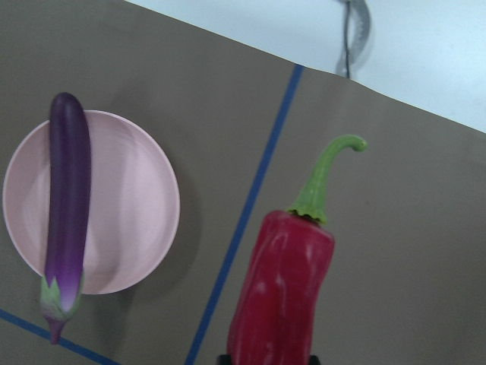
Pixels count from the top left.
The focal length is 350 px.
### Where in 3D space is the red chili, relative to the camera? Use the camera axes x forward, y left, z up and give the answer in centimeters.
(12.9, -1.0, -5.3)

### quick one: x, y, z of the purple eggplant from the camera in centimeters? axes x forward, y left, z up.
(36.0, 17.6, 4.0)

